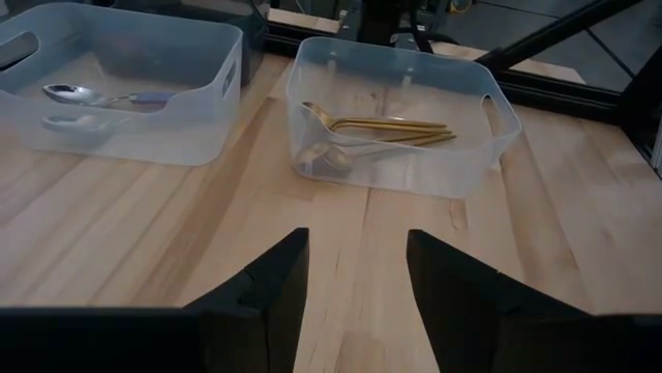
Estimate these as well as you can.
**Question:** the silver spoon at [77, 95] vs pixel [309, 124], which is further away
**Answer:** Checking the silver spoon at [77, 95] against pixel [309, 124], the farther from the camera turns out to be the silver spoon at [77, 95].

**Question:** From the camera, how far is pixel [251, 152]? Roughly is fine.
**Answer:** From the viewpoint of this photo, pixel [251, 152] is 32 centimetres away.

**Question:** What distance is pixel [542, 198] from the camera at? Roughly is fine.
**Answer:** Looking through the camera, pixel [542, 198] is about 33 centimetres away.

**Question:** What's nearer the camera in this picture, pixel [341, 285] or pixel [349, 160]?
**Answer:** When pixel [341, 285] and pixel [349, 160] are compared by distance to the camera, the closer is pixel [341, 285].

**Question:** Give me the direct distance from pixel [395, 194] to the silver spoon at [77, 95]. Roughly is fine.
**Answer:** The silver spoon at [77, 95] lies at a distance from pixel [395, 194] of about 32 centimetres.

